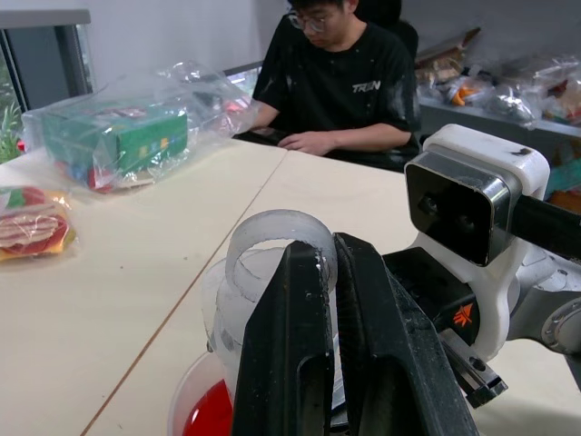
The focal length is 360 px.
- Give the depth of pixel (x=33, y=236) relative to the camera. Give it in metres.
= 0.360
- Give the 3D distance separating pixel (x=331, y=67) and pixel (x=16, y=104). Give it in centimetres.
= 81.5
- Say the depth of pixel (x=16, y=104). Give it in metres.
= 0.852
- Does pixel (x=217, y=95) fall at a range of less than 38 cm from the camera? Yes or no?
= no
